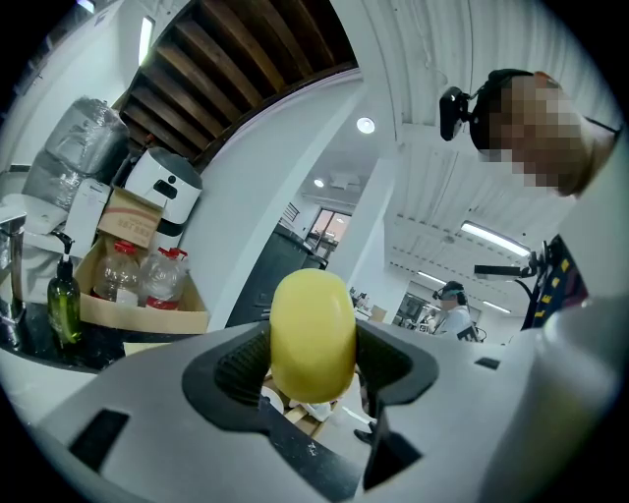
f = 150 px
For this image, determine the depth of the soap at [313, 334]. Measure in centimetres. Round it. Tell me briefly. The range from the camera to the soap at [313, 334] is 10 cm.
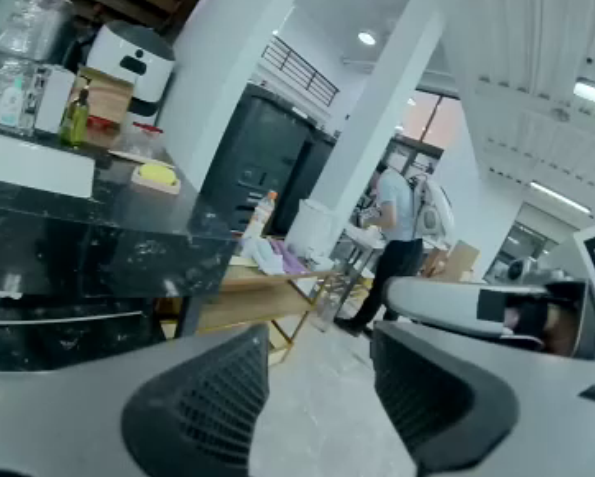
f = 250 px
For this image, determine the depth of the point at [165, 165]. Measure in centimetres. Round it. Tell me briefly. The range from the camera to the point at [165, 165] is 75 cm.
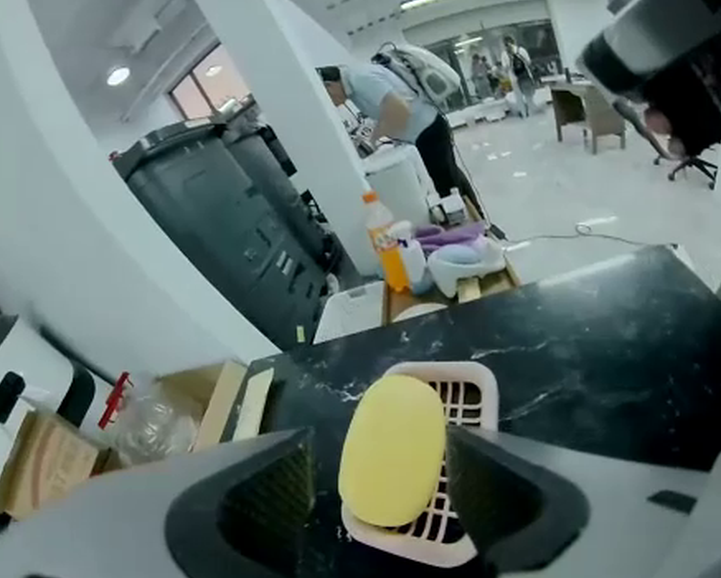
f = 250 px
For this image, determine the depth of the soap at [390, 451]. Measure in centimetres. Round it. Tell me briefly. The range from the camera to the soap at [390, 451] is 12 cm.
